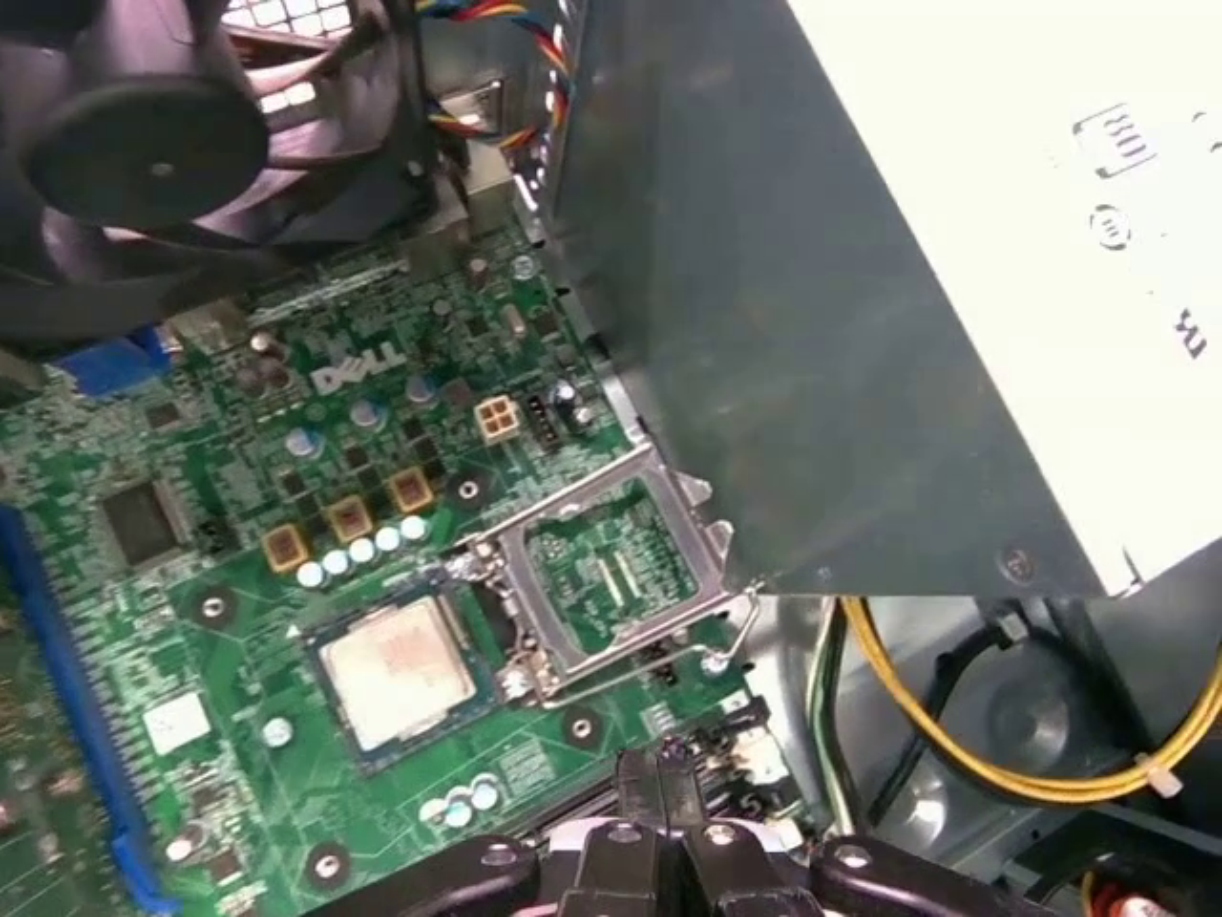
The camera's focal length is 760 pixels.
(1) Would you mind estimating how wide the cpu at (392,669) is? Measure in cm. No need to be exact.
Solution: That'd be about 3 centimetres.
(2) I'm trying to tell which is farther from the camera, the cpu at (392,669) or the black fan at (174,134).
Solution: The cpu is farther.
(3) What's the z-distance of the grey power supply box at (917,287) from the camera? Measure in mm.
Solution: The depth is 98 millimetres.
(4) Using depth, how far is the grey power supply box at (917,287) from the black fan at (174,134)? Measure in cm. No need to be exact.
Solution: It's about 12 centimetres.
